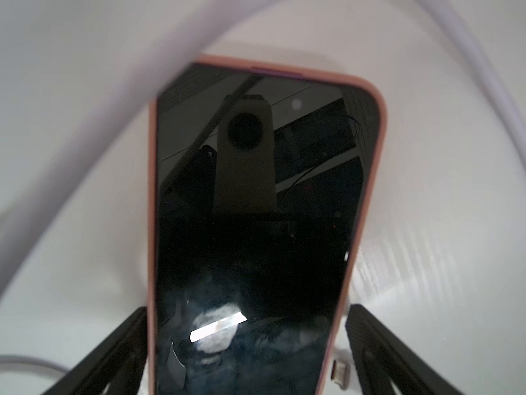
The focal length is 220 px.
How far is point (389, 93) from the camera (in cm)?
7.8
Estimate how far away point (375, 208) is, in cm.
8.8
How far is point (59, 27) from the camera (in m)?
0.072
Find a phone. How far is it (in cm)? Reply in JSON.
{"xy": [267, 137], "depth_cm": 7.6}
